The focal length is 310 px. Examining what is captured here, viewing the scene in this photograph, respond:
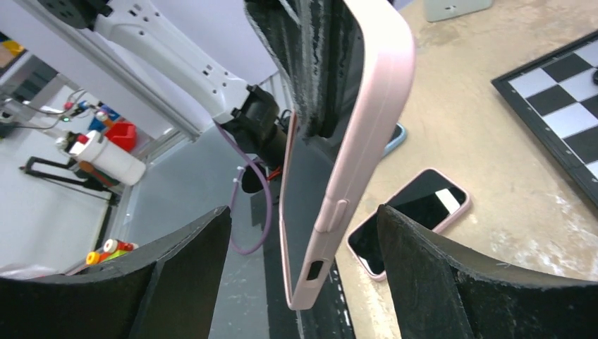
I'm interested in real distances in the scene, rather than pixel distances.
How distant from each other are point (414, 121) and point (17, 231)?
2838mm

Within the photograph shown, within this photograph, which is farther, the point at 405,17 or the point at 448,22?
the point at 405,17

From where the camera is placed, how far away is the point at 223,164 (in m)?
0.677

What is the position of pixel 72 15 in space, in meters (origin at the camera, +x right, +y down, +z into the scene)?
(-0.267, -0.181, 0.347)

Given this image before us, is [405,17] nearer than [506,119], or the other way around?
[506,119]

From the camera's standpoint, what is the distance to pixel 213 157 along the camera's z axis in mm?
719

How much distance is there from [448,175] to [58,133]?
1.640 m

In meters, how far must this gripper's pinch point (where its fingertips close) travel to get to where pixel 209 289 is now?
0.050

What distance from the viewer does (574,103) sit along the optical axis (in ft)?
1.075

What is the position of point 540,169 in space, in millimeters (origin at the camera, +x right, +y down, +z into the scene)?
(258, -5, 331)

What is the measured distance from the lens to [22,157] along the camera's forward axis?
245.8cm

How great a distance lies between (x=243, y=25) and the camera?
67.7cm

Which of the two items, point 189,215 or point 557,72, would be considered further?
point 189,215

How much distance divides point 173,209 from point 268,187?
0.286m

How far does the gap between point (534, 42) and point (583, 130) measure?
0.180 metres

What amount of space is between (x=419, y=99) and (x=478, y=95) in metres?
0.083

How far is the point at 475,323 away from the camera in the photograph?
63mm

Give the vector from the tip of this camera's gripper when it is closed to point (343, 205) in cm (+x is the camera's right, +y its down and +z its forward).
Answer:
(1.4, -1.7, -5.6)

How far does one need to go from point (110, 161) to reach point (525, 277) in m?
0.925

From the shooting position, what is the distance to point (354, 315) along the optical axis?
0.356 metres

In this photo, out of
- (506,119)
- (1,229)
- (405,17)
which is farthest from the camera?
(1,229)

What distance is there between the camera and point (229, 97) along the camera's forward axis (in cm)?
44.3

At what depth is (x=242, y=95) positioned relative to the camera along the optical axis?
454 mm

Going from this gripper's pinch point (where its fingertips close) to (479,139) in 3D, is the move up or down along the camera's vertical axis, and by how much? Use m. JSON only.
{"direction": "up", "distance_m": 0.070}

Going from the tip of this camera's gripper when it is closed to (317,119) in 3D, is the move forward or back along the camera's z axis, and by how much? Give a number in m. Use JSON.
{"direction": "back", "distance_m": 0.045}

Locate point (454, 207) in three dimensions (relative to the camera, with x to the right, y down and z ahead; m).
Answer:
(0.172, 0.038, 0.349)

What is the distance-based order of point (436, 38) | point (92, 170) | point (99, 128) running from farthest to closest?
point (99, 128) > point (92, 170) > point (436, 38)
